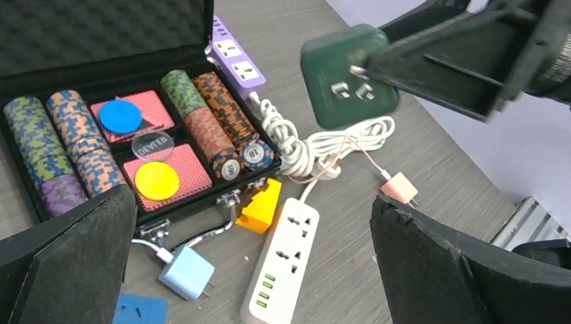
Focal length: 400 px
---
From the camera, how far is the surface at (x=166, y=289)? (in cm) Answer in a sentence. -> The camera depth at the surface at (x=166, y=289) is 41.7 cm.
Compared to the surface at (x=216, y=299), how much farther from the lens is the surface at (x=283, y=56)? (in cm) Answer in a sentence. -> The surface at (x=283, y=56) sits deeper in the scene than the surface at (x=216, y=299), by 28.0 cm.
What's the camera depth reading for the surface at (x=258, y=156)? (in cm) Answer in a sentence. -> The surface at (x=258, y=156) sits 53.2 cm from the camera.
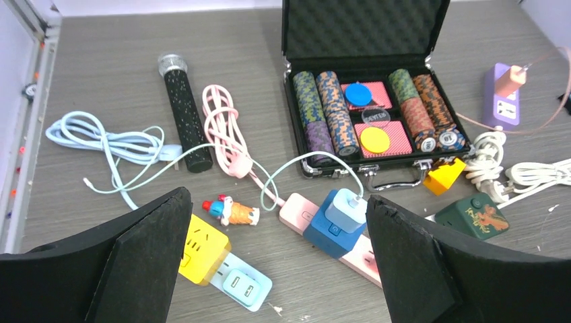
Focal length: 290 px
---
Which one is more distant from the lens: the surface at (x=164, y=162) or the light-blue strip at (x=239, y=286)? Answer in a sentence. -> Of the surface at (x=164, y=162) and the light-blue strip at (x=239, y=286), the one farther from the camera is the surface at (x=164, y=162).
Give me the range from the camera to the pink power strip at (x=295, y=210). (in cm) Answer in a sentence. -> The z-distance from the camera to the pink power strip at (x=295, y=210) is 41.7 cm.
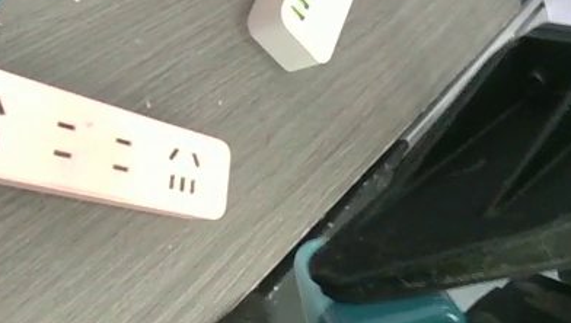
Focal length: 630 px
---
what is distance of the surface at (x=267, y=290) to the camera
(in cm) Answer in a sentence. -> Measured from the camera, the surface at (x=267, y=290) is 40.8 cm away.
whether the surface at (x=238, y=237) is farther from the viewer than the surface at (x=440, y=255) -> yes
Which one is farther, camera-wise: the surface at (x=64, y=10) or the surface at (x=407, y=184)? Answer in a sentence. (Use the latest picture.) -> Checking the surface at (x=64, y=10) against the surface at (x=407, y=184), the farther from the camera turns out to be the surface at (x=64, y=10).
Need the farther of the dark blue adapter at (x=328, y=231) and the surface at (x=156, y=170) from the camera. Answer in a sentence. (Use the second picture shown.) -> Between the dark blue adapter at (x=328, y=231) and the surface at (x=156, y=170), the greater distance from the camera belongs to the surface at (x=156, y=170).
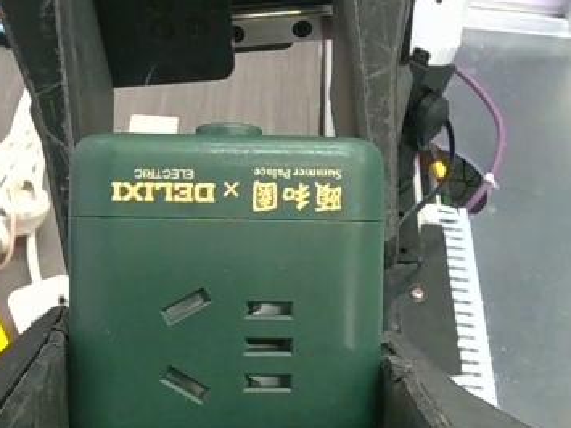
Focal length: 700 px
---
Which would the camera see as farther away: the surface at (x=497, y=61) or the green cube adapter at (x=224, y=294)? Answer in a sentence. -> Of the pair the surface at (x=497, y=61) and the green cube adapter at (x=224, y=294), the one farther out is the surface at (x=497, y=61).
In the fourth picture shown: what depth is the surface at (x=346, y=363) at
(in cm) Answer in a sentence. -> The estimated depth of the surface at (x=346, y=363) from the camera is 12.1 cm.
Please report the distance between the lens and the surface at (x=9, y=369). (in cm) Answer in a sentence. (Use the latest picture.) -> Along the camera's viewing axis, the surface at (x=9, y=369) is 10.4 cm out.
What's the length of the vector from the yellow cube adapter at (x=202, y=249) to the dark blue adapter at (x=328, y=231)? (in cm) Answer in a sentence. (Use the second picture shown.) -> A straight line from the yellow cube adapter at (x=202, y=249) to the dark blue adapter at (x=328, y=231) would be 14.6 cm long.
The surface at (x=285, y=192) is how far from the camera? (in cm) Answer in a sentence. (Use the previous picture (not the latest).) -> Measured from the camera, the surface at (x=285, y=192) is 42.7 cm away.
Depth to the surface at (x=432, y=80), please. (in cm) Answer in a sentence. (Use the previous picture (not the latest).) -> The camera is separated from the surface at (x=432, y=80) by 57.3 cm.
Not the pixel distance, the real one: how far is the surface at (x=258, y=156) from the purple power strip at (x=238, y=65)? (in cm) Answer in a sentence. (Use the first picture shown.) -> Taking depth into account, the surface at (x=258, y=156) and the purple power strip at (x=238, y=65) are 16.6 cm apart.
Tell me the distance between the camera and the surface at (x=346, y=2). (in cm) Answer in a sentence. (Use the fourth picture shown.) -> Measured from the camera, the surface at (x=346, y=2) is 16.1 cm away.
